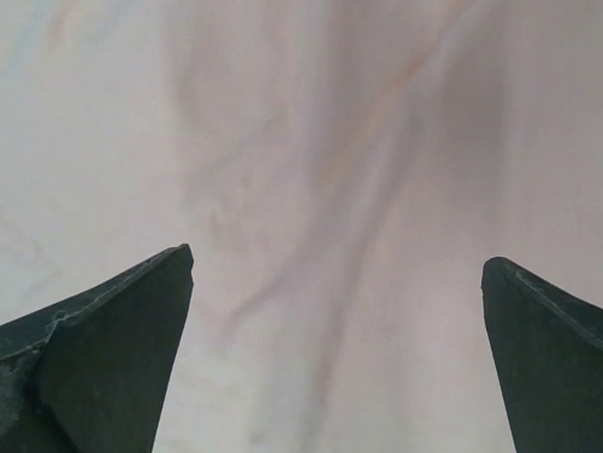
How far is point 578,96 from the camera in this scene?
0.197 meters

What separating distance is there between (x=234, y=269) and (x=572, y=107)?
17.5 cm

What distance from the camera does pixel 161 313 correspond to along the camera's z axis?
131mm

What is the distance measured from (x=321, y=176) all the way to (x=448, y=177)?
0.058 metres

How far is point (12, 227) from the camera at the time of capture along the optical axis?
31.9 cm

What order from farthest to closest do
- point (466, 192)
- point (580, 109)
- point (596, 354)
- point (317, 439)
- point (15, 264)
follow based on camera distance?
point (15, 264) → point (317, 439) → point (466, 192) → point (580, 109) → point (596, 354)

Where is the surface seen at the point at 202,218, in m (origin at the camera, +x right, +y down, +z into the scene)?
(-0.050, -0.004, 0.271)

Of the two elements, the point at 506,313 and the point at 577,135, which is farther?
the point at 577,135

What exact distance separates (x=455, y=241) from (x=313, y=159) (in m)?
0.075

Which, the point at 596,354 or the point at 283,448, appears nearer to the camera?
the point at 596,354

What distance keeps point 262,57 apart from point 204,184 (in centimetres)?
7.0

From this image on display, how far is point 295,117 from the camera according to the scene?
0.789ft

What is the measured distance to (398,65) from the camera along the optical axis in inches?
8.59

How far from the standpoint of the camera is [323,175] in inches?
9.54

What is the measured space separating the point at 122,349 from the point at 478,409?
19.2 centimetres

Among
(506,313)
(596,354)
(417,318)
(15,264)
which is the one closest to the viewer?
(596,354)

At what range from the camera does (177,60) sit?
0.255 metres

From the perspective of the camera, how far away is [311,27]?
0.228 metres

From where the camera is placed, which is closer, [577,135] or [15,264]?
[577,135]

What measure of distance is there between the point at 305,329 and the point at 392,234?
2.71 inches

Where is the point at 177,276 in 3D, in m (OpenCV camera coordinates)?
(-0.033, 0.013, 0.143)

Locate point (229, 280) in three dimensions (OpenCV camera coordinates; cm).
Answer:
(-3.7, 2.8, 27.5)

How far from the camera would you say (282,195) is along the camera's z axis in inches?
9.93
